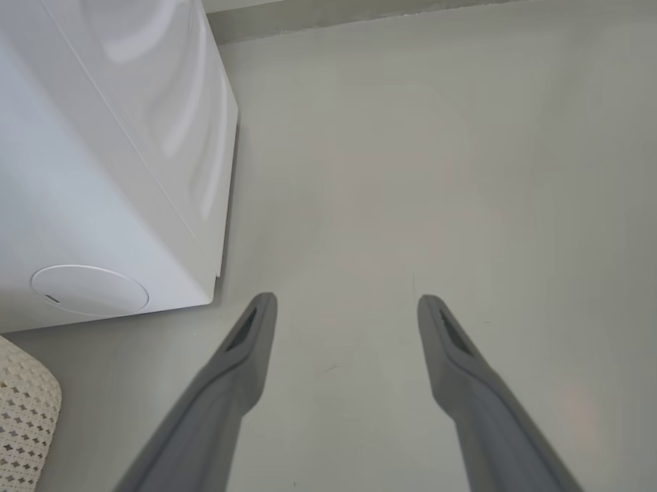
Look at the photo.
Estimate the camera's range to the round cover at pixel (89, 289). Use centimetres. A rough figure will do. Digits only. 35
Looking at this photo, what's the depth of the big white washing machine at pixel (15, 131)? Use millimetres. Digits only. 206
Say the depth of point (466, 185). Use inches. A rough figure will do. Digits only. 19
